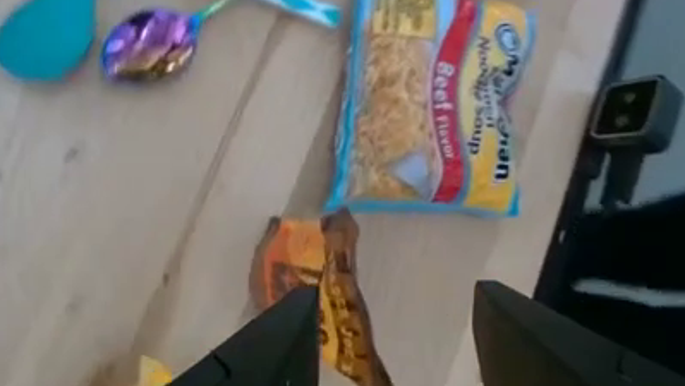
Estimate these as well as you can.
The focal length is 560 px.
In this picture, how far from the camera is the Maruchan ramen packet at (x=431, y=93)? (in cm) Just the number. 30.2
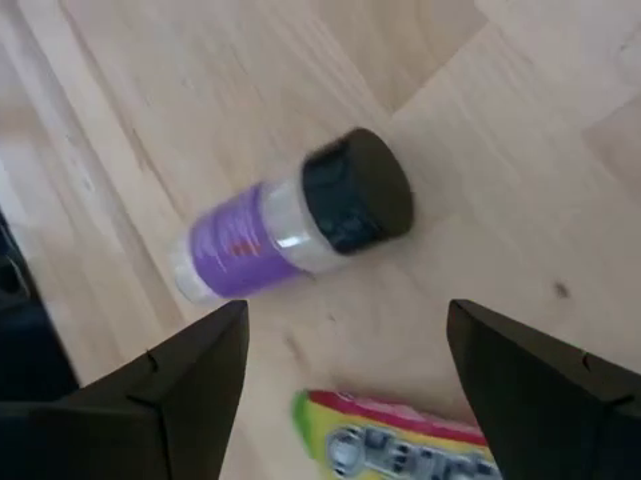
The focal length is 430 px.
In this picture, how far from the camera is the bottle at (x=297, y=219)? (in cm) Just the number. 15.9
